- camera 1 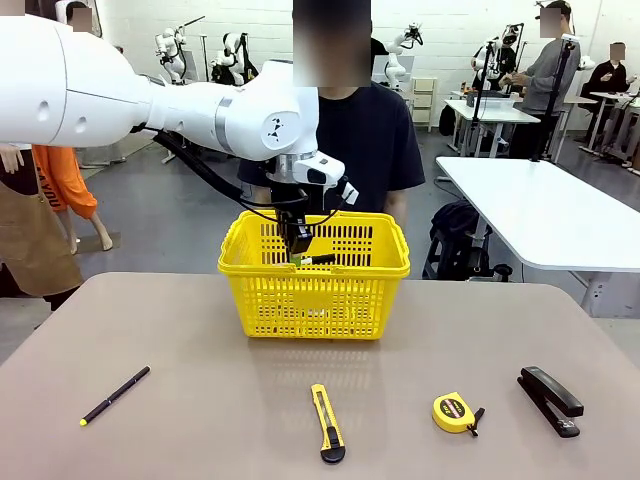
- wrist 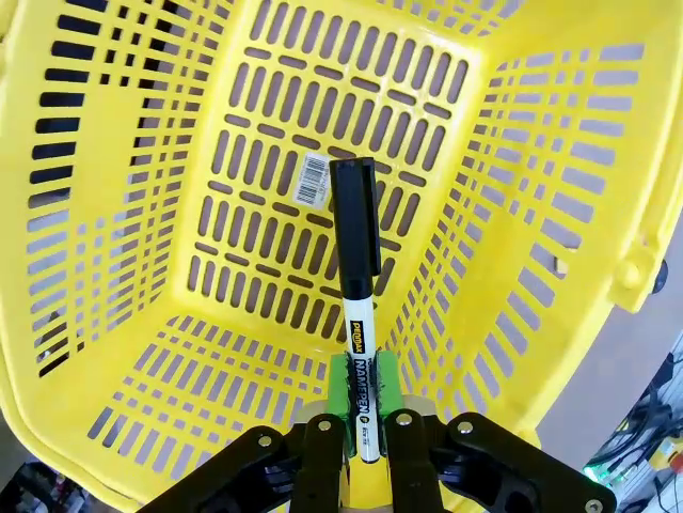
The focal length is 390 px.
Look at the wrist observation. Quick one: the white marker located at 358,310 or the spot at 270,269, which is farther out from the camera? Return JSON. {"result": "spot at 270,269"}
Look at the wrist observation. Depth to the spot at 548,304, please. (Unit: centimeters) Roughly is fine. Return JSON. {"result_cm": 14}
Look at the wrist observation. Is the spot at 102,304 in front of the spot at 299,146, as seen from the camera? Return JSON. {"result": true}
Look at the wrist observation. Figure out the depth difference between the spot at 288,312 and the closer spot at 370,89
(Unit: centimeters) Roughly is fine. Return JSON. {"result_cm": 6}
